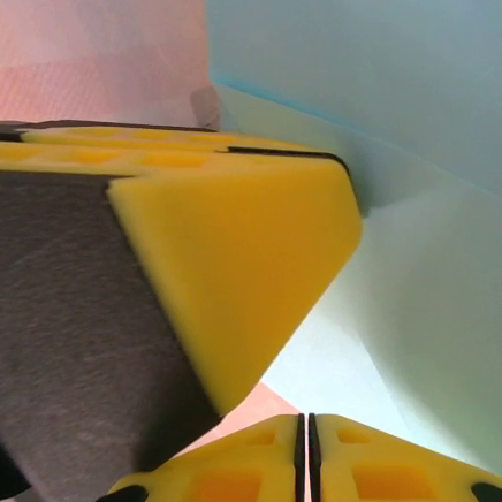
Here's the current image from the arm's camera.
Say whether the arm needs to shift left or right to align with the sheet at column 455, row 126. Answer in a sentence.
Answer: To center on the sheet at column 455, row 126, the arm must translate right.
